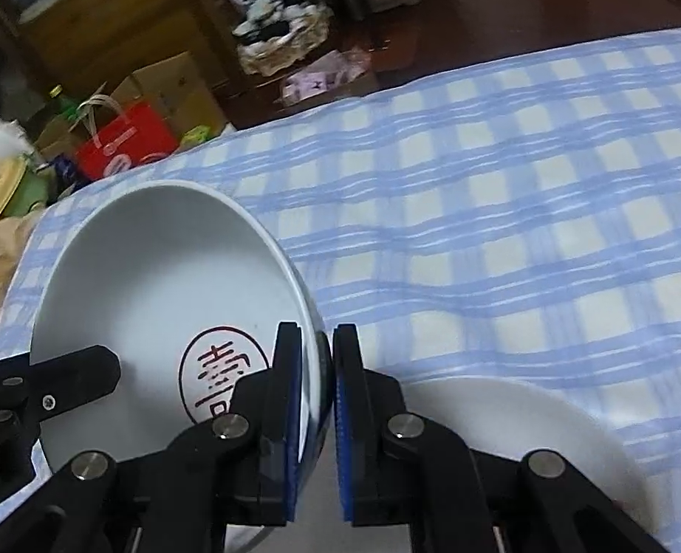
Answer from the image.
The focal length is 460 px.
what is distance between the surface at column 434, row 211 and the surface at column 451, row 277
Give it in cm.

Approximately 5.7 centimetres.

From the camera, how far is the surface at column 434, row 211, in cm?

That's 31.9 centimetres.

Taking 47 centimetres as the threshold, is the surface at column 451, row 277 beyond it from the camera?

No

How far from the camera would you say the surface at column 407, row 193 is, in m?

Roughly 0.338 metres from the viewpoint.

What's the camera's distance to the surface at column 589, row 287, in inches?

It's about 9.5 inches away.

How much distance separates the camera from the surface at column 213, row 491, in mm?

65 millimetres or so.

